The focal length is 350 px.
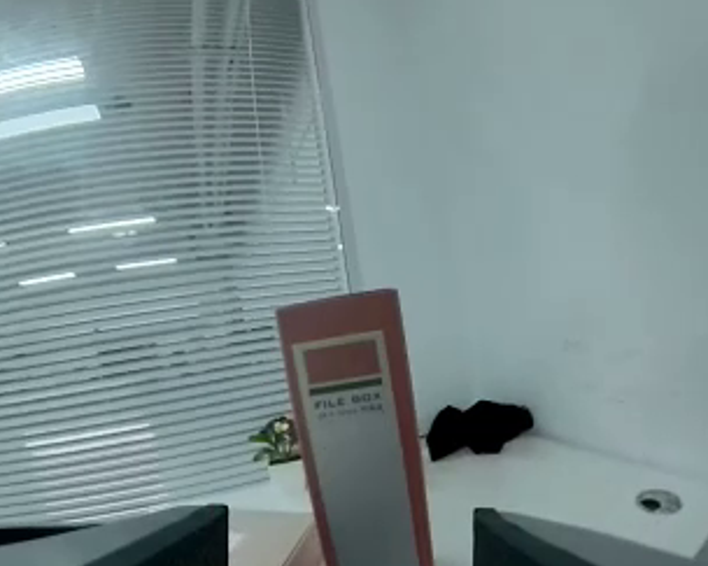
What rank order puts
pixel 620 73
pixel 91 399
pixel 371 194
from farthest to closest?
1. pixel 371 194
2. pixel 91 399
3. pixel 620 73

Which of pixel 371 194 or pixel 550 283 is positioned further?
pixel 371 194

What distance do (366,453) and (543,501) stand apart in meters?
0.46

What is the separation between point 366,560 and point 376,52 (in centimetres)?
107.5

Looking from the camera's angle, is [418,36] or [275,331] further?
[418,36]

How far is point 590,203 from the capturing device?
54.4cm

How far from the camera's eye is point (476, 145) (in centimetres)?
78.3

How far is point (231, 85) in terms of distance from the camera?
778mm

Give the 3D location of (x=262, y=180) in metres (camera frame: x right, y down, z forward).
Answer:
(-0.204, -0.233, 0.778)

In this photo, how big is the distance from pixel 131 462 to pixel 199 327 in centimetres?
31.0

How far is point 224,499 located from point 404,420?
0.62 meters

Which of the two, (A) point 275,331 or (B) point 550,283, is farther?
(A) point 275,331

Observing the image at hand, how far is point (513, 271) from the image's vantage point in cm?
71.9

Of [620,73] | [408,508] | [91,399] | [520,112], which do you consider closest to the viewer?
[408,508]

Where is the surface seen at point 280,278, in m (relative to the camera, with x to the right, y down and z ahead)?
(-0.159, -0.012, 0.762)

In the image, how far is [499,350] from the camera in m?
0.77

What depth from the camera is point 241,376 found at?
0.69 meters

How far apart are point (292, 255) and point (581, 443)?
71.4cm

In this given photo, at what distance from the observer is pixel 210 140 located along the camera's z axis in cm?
74.2

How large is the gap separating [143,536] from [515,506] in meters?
0.55

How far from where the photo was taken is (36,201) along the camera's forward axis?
0.57 metres

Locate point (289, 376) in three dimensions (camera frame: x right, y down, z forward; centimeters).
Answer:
(-2.9, 4.2, 15.5)

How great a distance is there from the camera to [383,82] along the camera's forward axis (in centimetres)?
88.6
